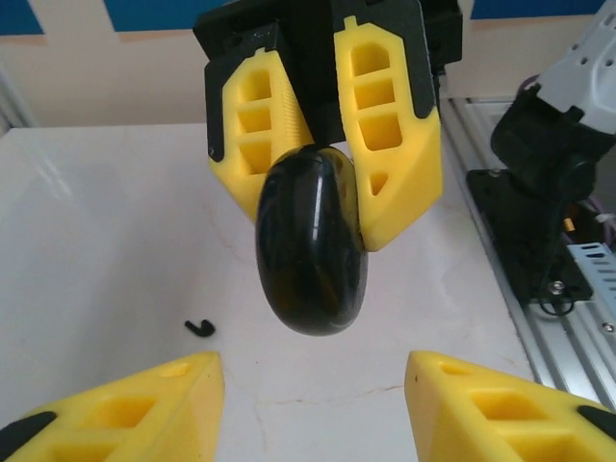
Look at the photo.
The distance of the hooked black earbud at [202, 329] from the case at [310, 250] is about 295 mm.
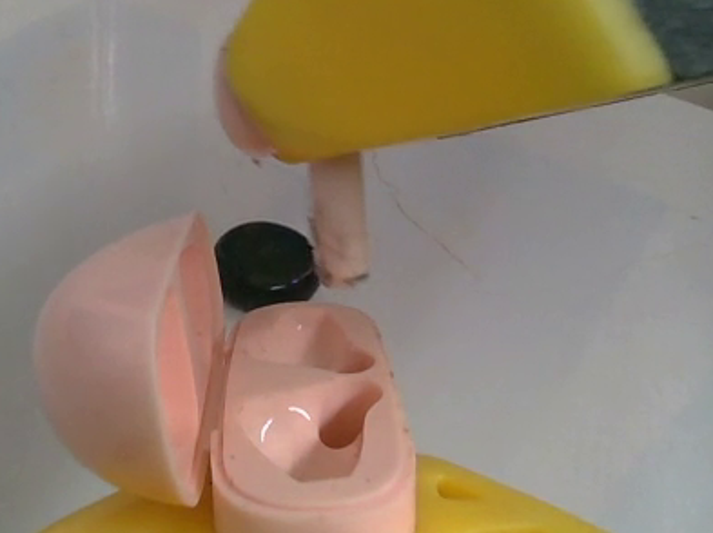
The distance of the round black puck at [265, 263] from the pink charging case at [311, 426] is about 230 mm.
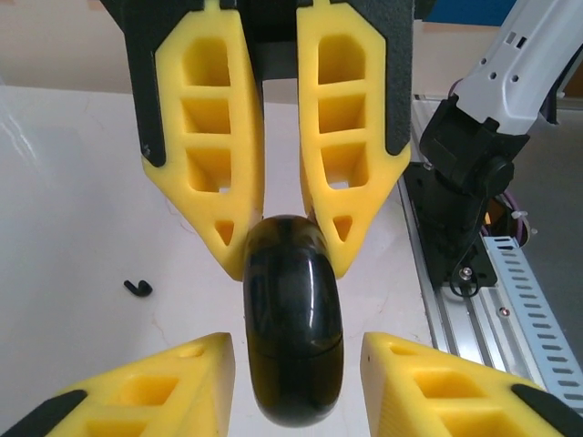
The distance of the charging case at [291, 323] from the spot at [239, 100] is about 52 mm.
